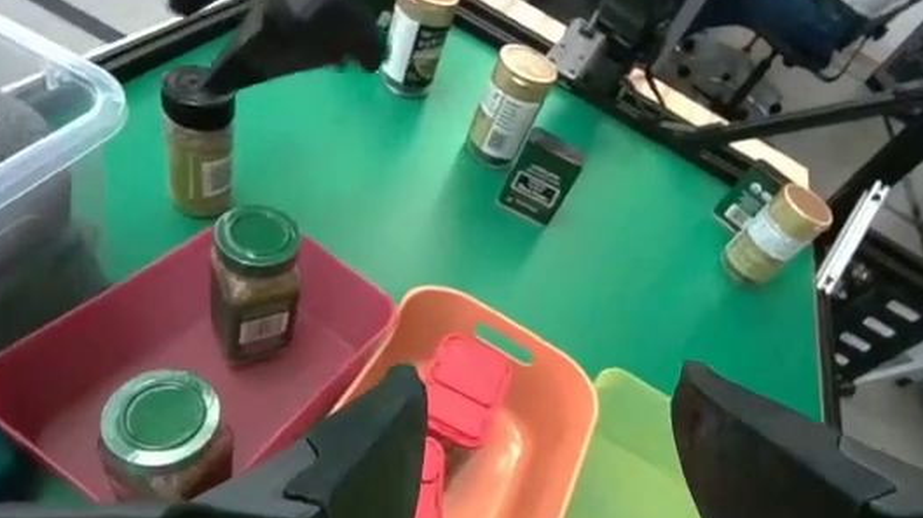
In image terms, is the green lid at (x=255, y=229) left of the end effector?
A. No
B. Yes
B

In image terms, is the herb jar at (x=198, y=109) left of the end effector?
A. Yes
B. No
A

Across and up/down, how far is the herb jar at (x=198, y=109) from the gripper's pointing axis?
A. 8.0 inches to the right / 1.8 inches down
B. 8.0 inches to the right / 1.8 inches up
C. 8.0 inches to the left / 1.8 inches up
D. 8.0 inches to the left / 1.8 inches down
C

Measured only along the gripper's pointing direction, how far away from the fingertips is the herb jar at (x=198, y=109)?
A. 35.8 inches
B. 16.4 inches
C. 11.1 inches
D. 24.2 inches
C

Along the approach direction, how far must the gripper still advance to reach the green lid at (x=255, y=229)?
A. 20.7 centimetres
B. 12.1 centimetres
A

